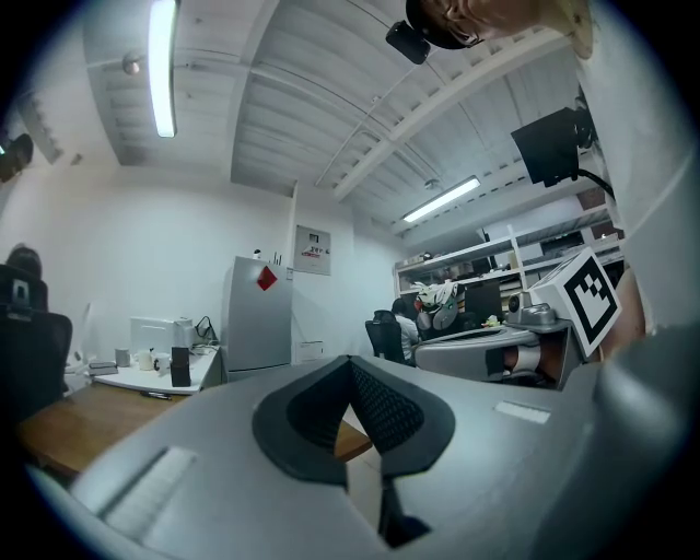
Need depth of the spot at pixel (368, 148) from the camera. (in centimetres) 165.5cm
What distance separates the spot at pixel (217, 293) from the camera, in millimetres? 1445mm
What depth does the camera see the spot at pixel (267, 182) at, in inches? 79.5in
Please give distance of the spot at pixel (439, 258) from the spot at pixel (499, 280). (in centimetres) 96.8cm
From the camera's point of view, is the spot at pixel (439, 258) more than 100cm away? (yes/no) yes
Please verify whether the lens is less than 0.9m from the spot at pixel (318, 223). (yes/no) no
